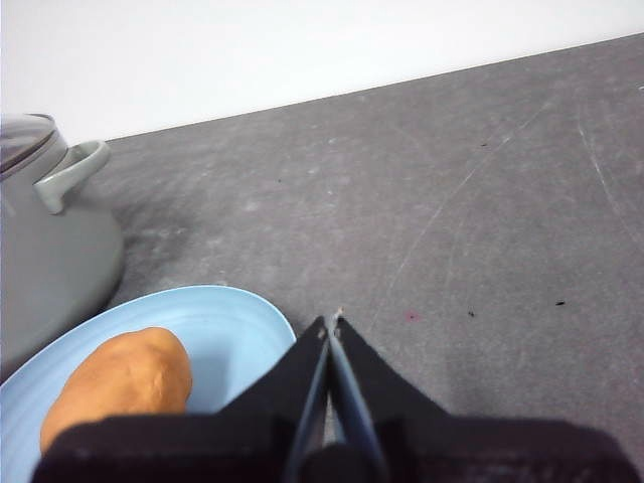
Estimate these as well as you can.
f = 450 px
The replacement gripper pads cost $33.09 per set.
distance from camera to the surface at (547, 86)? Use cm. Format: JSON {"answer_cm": 55.9}
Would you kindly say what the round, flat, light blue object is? A plate
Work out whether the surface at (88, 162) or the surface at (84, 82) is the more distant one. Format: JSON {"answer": "surface at (84, 82)"}
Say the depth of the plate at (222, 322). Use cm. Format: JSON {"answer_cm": 32.2}
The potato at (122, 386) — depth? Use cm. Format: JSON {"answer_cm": 22.0}
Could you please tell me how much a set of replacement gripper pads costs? A set of replacement gripper pads costs $33.09.
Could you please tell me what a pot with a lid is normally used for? Cooking food
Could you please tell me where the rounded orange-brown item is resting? On the blue plate
